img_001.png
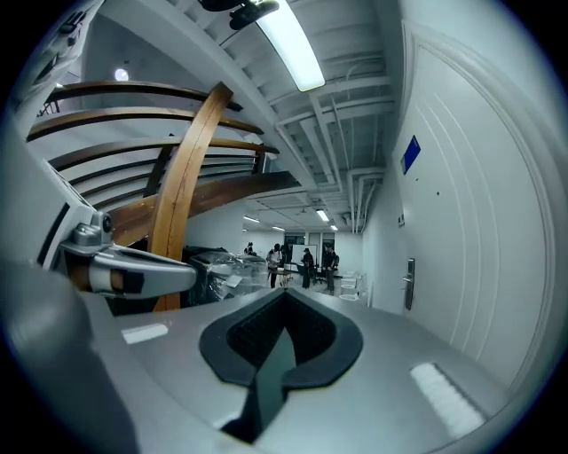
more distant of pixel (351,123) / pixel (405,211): Pixel (351,123)
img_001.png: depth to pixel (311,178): 205.4 centimeters
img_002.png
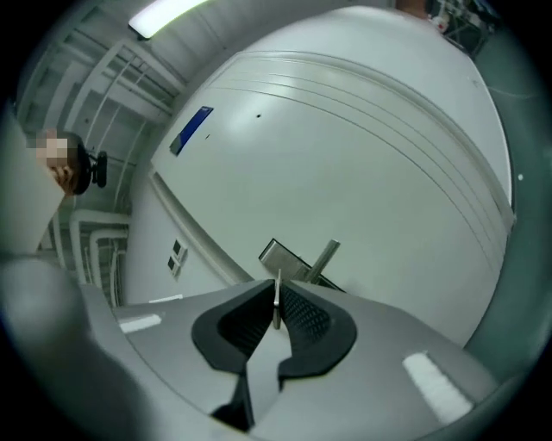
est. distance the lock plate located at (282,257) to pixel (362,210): 23.6 centimeters
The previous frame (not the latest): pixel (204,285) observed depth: 84.6 centimeters
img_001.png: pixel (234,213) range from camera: 255.6 centimeters
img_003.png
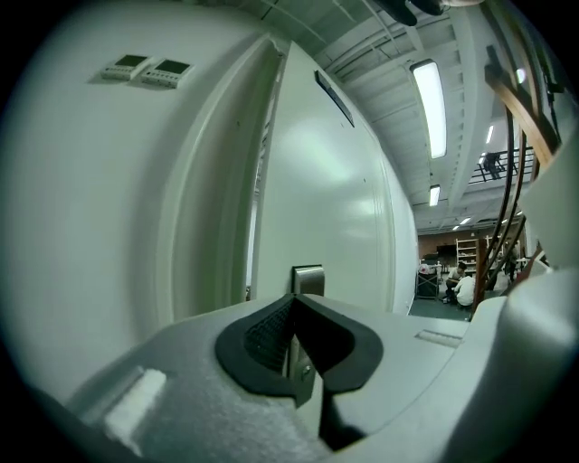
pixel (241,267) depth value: 16.0 centimeters
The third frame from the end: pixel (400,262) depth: 99.3 centimeters
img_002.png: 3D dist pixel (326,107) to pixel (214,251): 63.8 centimeters
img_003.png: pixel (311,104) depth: 25.9 centimeters
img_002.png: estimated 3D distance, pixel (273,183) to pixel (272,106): 30.6 centimeters
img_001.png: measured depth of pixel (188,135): 53.1 centimeters
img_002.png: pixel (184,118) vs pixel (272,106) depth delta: 11.9 centimeters
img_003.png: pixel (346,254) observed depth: 29.5 centimeters
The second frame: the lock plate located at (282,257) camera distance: 32.3 centimeters
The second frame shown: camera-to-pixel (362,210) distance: 29.3 centimeters
